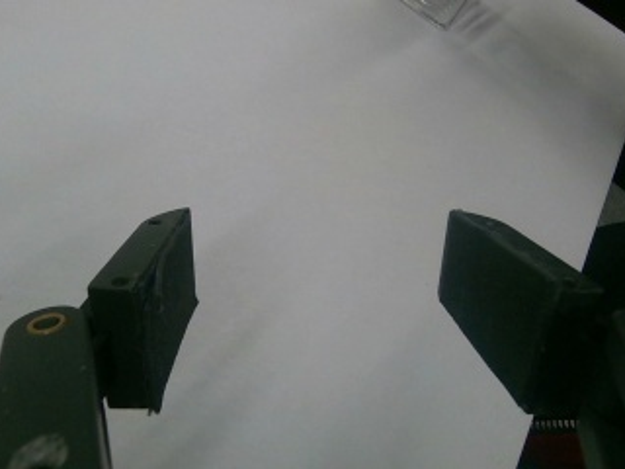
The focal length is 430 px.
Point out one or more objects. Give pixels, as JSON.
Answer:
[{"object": "clear plastic tray", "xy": [446, 8]}]

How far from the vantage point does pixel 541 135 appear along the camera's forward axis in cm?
31.8

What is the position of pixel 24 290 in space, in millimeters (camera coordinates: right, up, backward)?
(-101, -20, -140)

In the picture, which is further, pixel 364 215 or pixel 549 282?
pixel 364 215

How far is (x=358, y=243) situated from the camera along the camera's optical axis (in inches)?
8.13

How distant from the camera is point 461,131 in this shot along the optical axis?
0.28 m

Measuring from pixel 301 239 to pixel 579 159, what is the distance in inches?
9.36

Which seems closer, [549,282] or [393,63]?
[549,282]

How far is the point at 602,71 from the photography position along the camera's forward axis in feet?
1.34

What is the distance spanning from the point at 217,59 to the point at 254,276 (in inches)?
5.31

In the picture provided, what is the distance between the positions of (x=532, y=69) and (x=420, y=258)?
246 millimetres

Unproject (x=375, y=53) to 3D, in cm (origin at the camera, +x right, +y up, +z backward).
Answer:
(4.3, 12.4, -29.6)

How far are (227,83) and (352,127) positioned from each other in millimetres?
75

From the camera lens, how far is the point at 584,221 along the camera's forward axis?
283 mm

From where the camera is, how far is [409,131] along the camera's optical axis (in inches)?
10.45

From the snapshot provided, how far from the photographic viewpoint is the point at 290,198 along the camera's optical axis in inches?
8.07

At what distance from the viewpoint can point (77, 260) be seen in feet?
0.50
